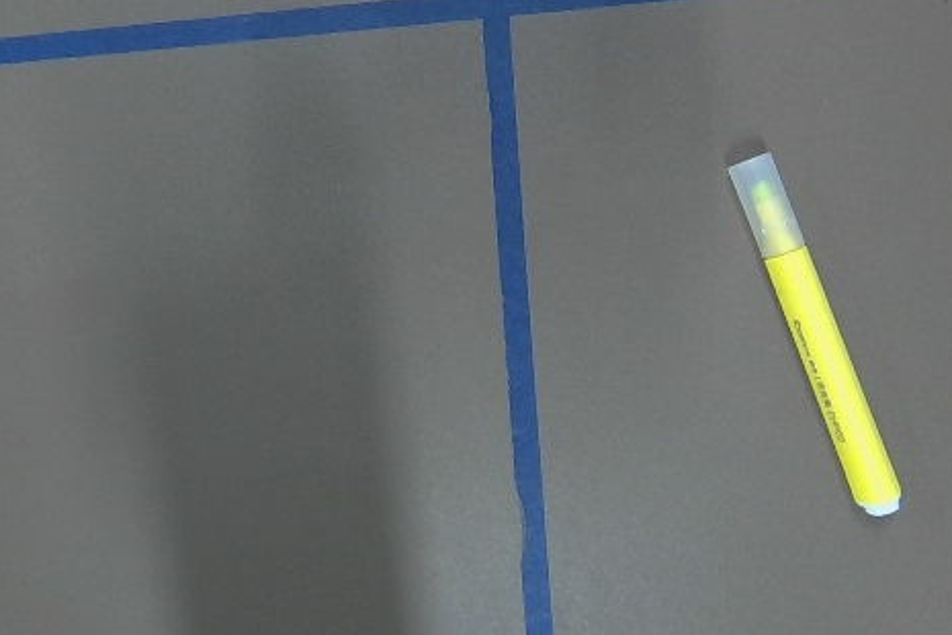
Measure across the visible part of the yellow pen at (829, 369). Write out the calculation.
Physical size ≈ 13.3 cm
Endpoints: (749, 160), (885, 514)
Apparent size = √((885 - 749)² + (514 - 160)²) = 379 px
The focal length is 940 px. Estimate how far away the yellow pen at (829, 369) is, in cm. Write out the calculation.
Distance from the camera = focal length · physical size / apparent size = 940 · 13.3 / 379 = 33.0 cm
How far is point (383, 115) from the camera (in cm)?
35.4
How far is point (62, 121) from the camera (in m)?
0.363
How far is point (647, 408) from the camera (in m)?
0.349
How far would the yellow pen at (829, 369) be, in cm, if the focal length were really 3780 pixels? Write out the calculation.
Distance from the camera = focal length · physical size / apparent size = 3780 · 13.3 / 379 = 132.6 cm
